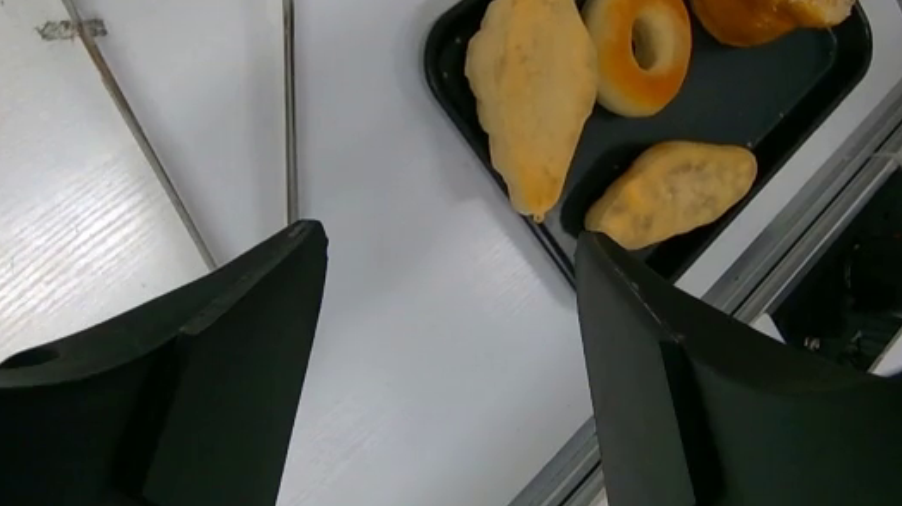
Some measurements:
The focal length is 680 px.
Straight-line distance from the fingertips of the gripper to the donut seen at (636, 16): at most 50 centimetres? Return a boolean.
True

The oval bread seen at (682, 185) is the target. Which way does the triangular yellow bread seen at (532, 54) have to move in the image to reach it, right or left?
Right

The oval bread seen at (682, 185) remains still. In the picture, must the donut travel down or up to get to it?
Down

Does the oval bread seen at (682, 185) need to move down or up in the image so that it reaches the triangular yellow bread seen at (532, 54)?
Up

